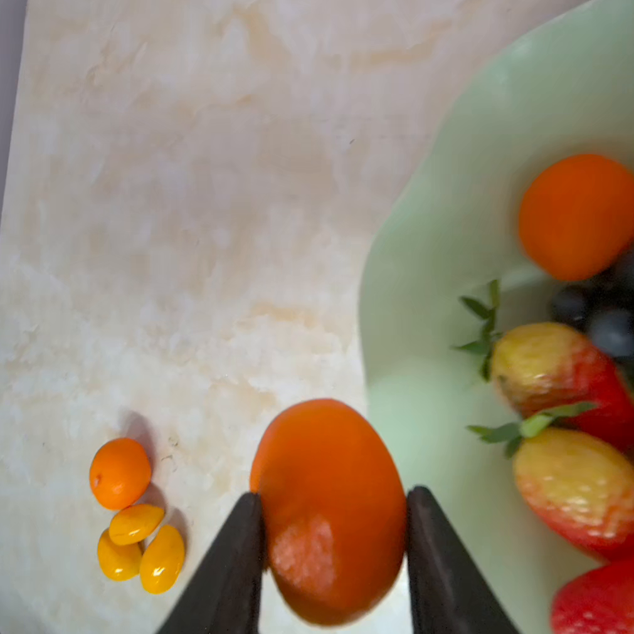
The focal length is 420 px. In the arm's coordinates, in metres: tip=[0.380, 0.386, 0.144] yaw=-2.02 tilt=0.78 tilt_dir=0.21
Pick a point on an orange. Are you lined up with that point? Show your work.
Orange: pixel (322, 454)
Spot straight below the gripper: (330, 512)
Error right in the image ~ 0.002 m
Error up in the image ~ 0.013 m
Image right, in the arm's axes = (cos(yaw), sin(yaw)) = (cos(-2.02), sin(-2.02)) = (-0.434, -0.901)
Image up, in the arm's axes = (-sin(yaw), cos(yaw)) = (0.901, -0.434)
Move = error right * image right + error up * image up = 0.002 * (-0.434, -0.901) + 0.013 * (0.901, -0.434) = (0.011, -0.007) m
Target = tip + move = (0.380, 0.386) + (0.011, -0.007) = (0.391, 0.379) m
Distance to move = sqrt(0.011**2 + (-0.007)**2) = 0.013 m
Lined up (within 0.02 m)? 0.013 < 0.02, so yes
